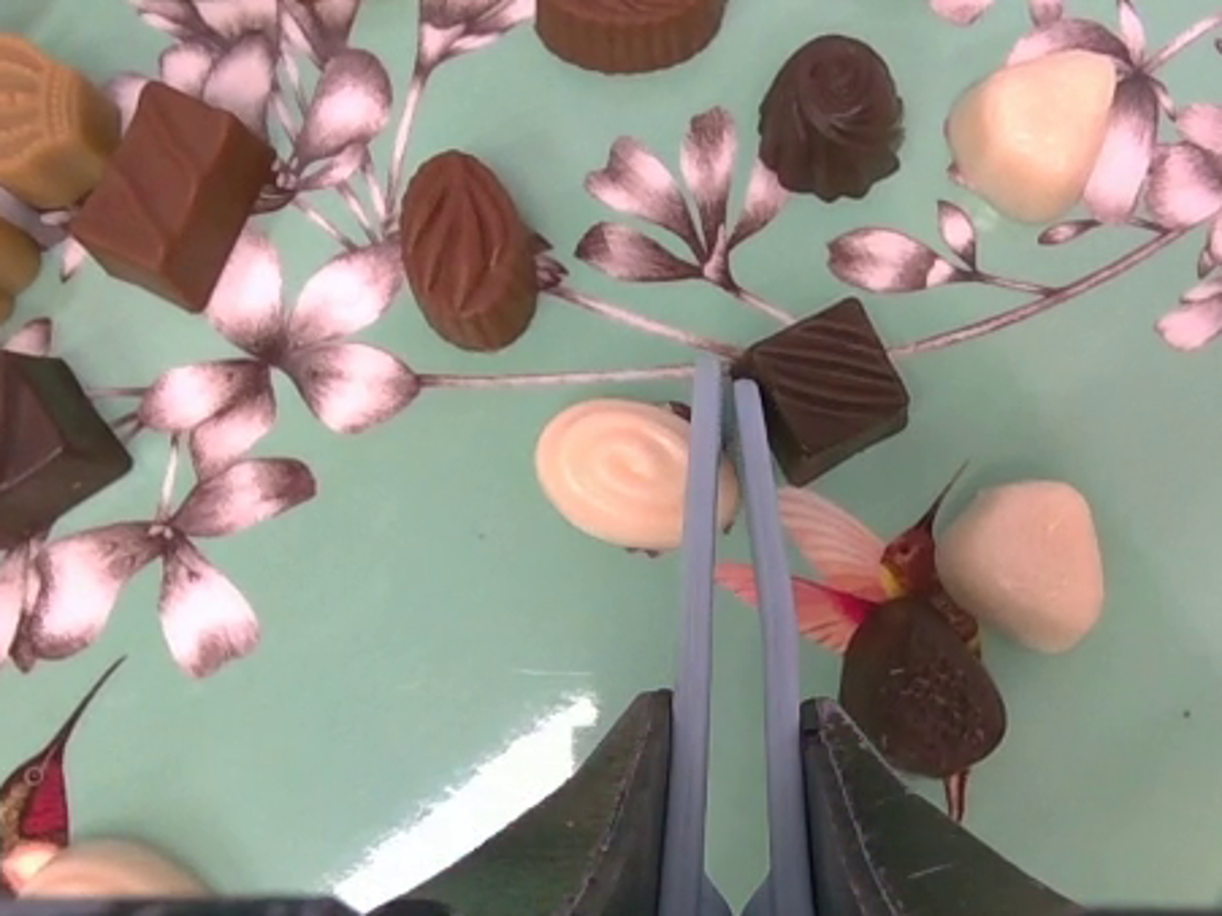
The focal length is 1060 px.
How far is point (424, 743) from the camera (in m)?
0.20
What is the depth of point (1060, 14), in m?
0.21
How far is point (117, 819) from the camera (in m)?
0.20
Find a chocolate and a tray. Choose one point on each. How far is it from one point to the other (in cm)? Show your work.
Chocolate: at (172, 204), depth ≈ 18.8 cm
Tray: at (1207, 754), depth ≈ 20.6 cm
Difference across the image ≈ 21.8 cm
Depth difference = 20.6 - 18.8 = 1.8 cm
Total distance = √(difference across the image² + depth difference²) = √(21.8² + 1.8²) = 21.9 cm
